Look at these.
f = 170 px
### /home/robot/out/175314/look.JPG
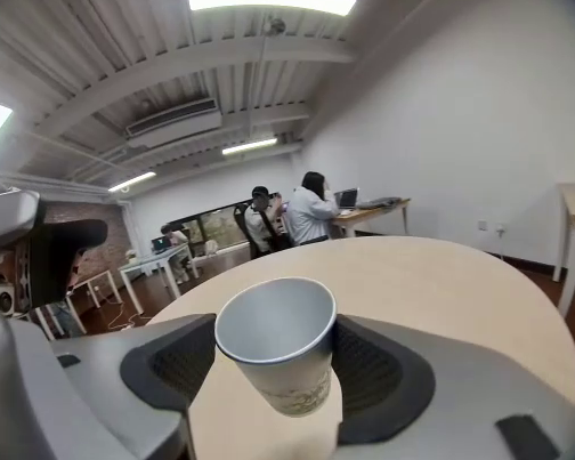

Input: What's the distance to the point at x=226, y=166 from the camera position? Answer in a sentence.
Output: Its depth is about 4.45 m.
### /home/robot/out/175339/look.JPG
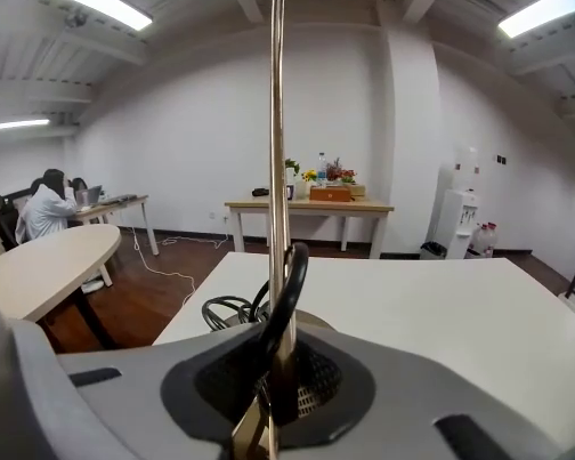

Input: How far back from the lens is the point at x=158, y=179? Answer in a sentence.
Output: It's about 2.14 m away.
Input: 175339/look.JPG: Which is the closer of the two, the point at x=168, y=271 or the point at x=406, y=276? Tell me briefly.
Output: Looks like the point at x=406, y=276.
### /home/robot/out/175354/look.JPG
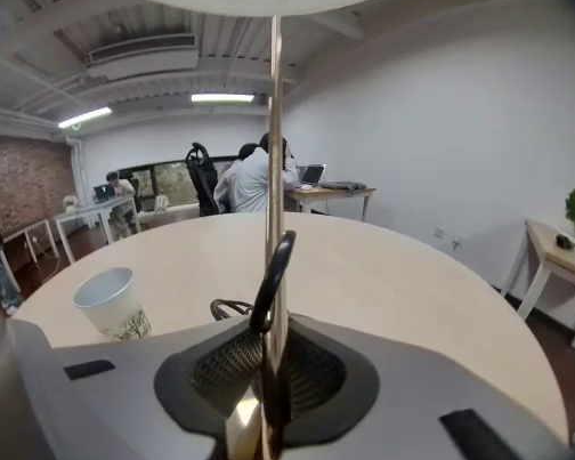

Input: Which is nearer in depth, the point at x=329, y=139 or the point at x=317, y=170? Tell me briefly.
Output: Going with the point at x=317, y=170.
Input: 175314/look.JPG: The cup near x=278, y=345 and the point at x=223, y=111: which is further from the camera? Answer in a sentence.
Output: It would be the point at x=223, y=111.
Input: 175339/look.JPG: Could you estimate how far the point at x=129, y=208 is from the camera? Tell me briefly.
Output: Roughly 2.40 m from the viewpoint.
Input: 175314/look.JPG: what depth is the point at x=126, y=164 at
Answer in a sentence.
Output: It's about 2.81 m away.
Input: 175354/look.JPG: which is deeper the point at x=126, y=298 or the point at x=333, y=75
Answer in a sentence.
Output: The point at x=333, y=75 is further away.
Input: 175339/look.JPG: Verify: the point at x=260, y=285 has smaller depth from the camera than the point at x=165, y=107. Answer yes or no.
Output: yes
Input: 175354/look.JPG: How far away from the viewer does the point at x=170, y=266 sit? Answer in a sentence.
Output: I'd say 0.33 m.
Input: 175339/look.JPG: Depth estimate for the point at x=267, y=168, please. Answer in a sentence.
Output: The point at x=267, y=168 sits about 1.93 m away.
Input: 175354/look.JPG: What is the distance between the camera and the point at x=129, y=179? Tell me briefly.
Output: Depth: 2.71 m.
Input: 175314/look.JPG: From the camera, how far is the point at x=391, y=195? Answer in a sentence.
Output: Its depth is about 2.34 m.
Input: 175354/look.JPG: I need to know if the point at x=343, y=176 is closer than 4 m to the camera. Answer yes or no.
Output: yes
